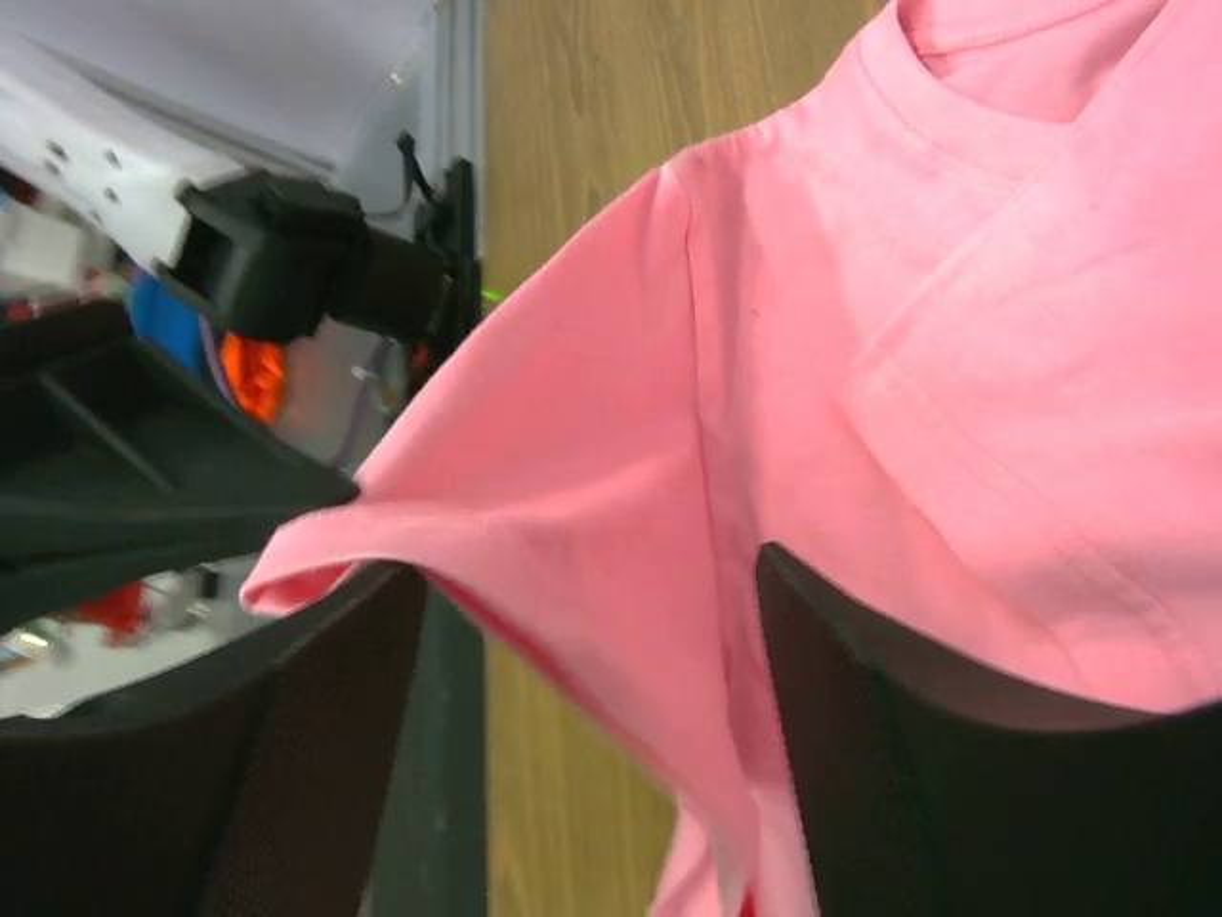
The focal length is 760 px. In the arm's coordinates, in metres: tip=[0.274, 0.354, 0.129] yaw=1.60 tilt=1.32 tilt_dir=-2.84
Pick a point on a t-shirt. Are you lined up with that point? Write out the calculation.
T-shirt: at (898, 333)
Spot straight below the gripper: (867, 608)
Error right in the image ≈ 0.023 m
Error up in the image ≈ 0.079 m
Image right, in the arm's axes = (cos(yaw), sin(yaw)) = (cos(1.60), sin(1.60)) = (-0.029, 1.000)
Image up, in the arm's axes = (-sin(yaw), cos(yaw)) = (-1.000, -0.029)
Move = error right × image right + error up × image up = 0.023 × (-0.029, 1.000) + 0.079 × (-1.000, -0.029) = (-0.080, 0.021) m
Target = tip + move = (0.274, 0.354) + (-0.080, 0.021) = (0.194, 0.375) m
Length of the move = √((-0.080)² + 0.021²) = 0.083 m
Lined up (within 0.02 m)? 0.083 ≥ 0.02, so no
